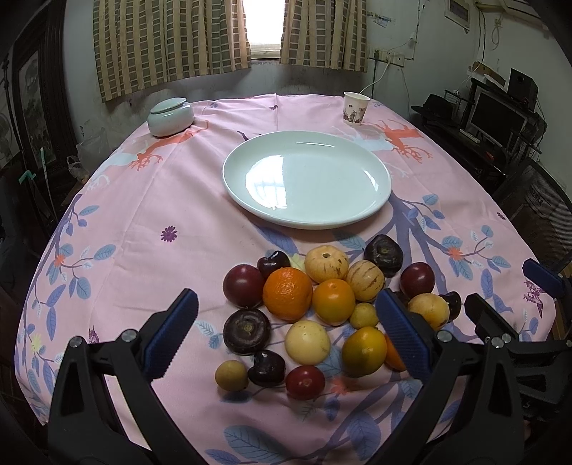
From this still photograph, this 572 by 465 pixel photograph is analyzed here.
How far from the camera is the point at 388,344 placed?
5.84 inches

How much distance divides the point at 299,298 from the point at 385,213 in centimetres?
19.3

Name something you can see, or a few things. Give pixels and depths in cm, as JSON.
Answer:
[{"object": "lidded pale ceramic jar", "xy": [171, 116], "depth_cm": 46.5}, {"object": "empty white plate", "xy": [307, 178], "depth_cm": 34.1}, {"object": "dark red plum", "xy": [243, 285], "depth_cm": 18.5}, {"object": "paper cup", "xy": [355, 108], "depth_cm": 49.0}]

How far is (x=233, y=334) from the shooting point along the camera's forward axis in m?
0.165

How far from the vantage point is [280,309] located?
174 millimetres

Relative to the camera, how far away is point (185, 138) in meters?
0.468

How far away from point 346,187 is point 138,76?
127.1 cm

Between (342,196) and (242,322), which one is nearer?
(242,322)

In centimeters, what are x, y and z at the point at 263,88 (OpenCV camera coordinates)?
(-12.3, -77.5, 105.2)

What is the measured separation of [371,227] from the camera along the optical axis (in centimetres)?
27.5

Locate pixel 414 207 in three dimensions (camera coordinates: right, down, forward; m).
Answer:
(0.197, -0.030, 0.294)

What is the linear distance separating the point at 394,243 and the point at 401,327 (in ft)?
0.560

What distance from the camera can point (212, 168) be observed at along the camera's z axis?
0.366 meters

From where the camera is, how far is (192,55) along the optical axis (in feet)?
2.459

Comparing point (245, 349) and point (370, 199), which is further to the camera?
point (370, 199)

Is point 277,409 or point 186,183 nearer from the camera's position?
point 277,409

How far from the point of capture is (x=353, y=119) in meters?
0.517

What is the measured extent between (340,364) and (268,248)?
144 mm
